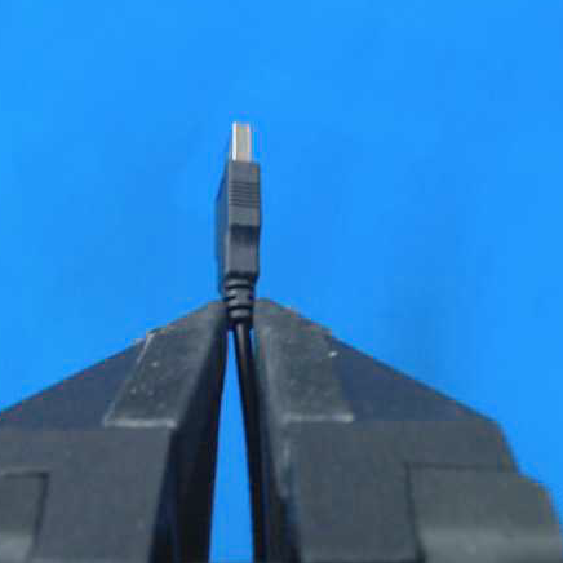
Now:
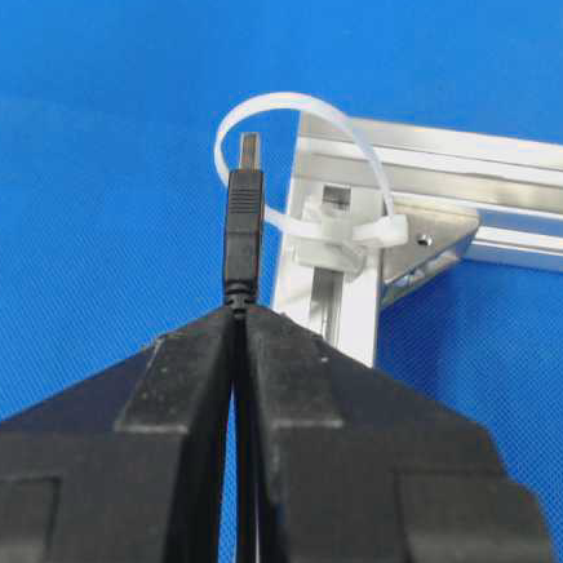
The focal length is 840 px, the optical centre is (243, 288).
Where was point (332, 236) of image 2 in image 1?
out of view
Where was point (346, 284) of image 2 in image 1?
out of view
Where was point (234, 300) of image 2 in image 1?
moved
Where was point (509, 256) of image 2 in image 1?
out of view
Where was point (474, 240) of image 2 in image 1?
out of view
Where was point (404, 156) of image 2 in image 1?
out of view
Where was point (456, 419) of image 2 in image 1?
on the gripper
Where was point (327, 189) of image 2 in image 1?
out of view
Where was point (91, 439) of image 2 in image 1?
on the gripper
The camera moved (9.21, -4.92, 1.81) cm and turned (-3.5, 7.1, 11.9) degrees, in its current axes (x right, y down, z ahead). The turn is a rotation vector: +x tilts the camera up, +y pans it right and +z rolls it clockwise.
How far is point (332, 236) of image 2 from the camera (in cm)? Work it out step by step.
In image 1: out of view, so can't triangulate
Depth by eye ≈ 22.4 cm
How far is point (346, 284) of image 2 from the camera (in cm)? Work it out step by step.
In image 1: out of view, so can't triangulate
Depth by eye ≈ 22.4 cm
